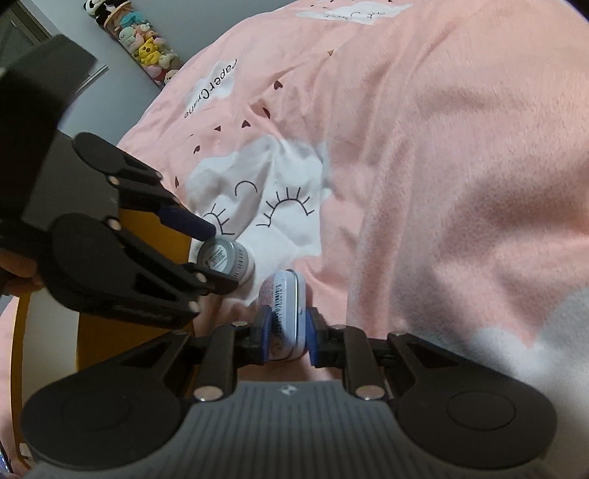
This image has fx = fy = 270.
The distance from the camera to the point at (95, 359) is 4.9 inches.
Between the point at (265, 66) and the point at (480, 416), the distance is 18.2 inches.
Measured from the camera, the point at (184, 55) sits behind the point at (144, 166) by 55.7 inches.
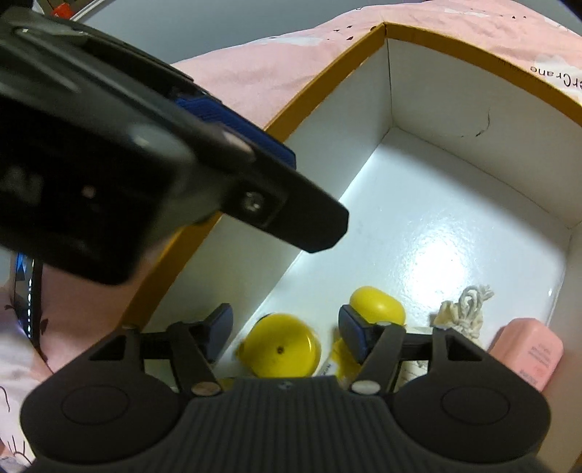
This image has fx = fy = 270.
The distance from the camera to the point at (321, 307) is 7.5 inches.
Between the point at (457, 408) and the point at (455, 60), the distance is 7.5 inches.
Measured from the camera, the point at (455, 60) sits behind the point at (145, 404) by 3.1 inches.
